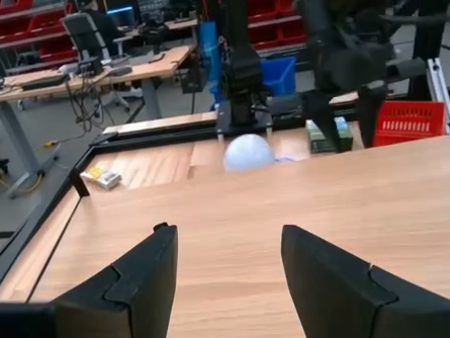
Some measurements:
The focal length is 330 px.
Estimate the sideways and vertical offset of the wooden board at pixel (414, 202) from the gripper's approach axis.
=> It's 14.6 cm to the right and 3.9 cm down in the gripper's frame.
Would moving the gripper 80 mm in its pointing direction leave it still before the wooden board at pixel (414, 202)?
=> yes
